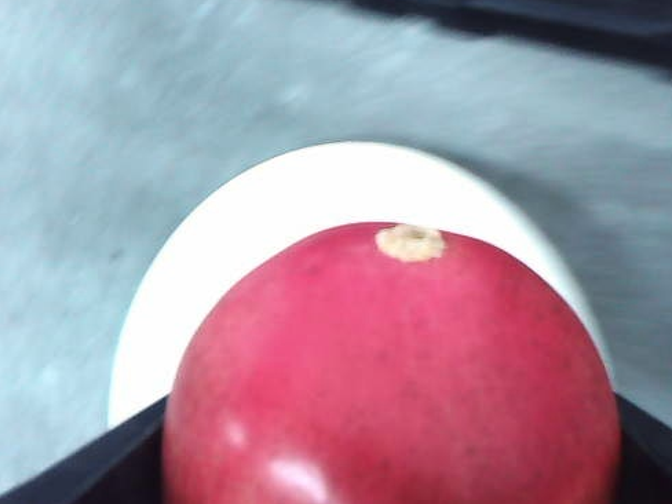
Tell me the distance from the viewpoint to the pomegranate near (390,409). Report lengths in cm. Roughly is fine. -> approx. 7 centimetres
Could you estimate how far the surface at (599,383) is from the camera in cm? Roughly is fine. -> approx. 9 centimetres
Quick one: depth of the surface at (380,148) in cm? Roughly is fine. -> approx. 24 centimetres
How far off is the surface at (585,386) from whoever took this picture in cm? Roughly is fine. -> approx. 8 centimetres
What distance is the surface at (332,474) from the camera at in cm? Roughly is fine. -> approx. 7 centimetres
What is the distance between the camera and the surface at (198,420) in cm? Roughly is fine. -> approx. 8 centimetres
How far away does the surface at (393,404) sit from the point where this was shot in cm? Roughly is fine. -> approx. 7 centimetres
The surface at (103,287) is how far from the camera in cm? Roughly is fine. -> approx. 33 centimetres
